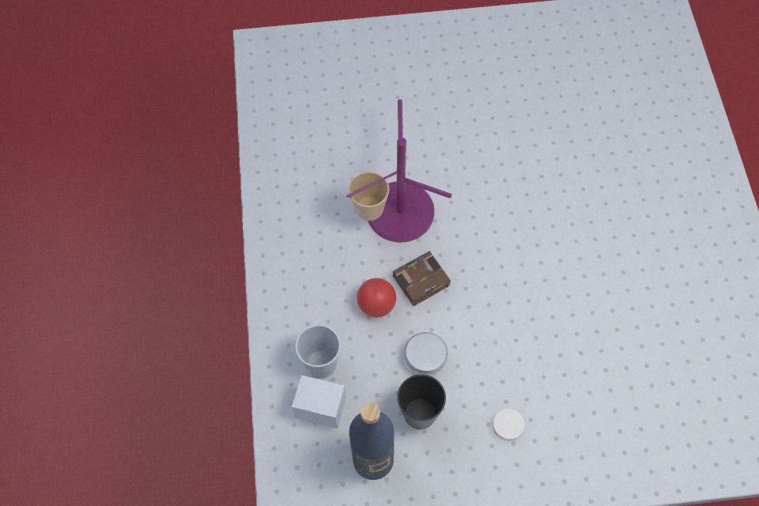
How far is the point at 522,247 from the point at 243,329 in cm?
120.3

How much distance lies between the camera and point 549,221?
195.6 centimetres

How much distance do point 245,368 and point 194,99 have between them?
1.019m

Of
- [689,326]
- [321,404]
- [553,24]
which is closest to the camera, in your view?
[321,404]

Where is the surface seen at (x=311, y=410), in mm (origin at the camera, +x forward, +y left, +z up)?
(1702, 125, -288)

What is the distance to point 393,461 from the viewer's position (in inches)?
67.39

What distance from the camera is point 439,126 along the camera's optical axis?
6.778 feet

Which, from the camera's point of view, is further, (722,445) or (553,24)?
(553,24)

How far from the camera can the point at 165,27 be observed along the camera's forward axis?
3400 mm

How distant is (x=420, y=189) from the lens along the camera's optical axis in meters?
1.978

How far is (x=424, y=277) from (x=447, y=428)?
30.5 cm

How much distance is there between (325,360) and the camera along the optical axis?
5.964 ft

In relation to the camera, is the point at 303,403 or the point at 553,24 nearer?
the point at 303,403

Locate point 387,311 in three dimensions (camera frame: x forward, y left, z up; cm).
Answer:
(182.4, -1.6, -11.5)

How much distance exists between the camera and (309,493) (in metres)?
1.707

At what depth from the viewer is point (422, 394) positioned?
1.763 m

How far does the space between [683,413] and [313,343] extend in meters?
0.716
